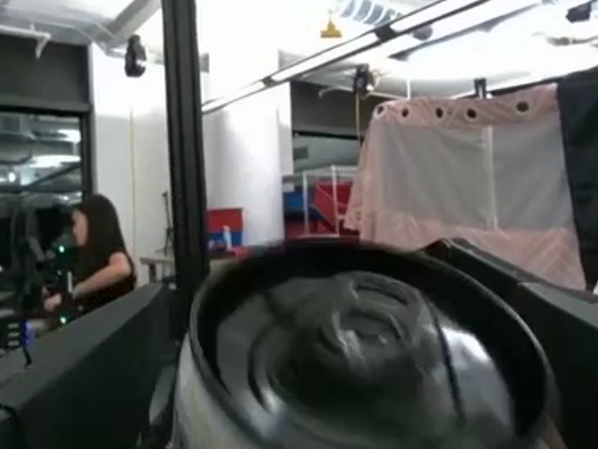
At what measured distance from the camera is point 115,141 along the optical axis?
3988mm

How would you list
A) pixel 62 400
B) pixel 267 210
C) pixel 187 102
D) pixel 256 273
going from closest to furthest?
1. pixel 62 400
2. pixel 256 273
3. pixel 187 102
4. pixel 267 210

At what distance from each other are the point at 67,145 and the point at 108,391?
169.89 inches

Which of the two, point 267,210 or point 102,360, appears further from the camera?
point 267,210

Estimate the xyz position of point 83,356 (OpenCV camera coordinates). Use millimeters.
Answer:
(-31, 19, 73)

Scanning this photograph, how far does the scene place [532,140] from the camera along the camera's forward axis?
136.4 centimetres

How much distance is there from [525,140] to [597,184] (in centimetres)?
22.2

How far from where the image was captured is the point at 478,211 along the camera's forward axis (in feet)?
4.610

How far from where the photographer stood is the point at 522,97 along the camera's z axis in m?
1.378

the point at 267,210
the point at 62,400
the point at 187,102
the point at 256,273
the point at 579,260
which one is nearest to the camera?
the point at 62,400

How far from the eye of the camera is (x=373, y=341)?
0.080m

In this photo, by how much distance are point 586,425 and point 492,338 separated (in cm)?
2.1

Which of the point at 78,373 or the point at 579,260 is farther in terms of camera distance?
the point at 579,260

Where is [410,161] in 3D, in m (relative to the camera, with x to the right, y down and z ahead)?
(0.312, -0.179, 1.452)

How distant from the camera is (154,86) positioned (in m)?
4.077

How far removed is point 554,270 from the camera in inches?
53.25

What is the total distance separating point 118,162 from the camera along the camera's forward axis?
398.3cm

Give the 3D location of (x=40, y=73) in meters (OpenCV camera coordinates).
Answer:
(-1.987, -1.157, 3.878)

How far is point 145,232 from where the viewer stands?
402.8 cm

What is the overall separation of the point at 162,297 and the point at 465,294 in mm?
58

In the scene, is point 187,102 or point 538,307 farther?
point 187,102

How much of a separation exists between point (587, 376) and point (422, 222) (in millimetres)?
1388

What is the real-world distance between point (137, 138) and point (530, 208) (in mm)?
3331
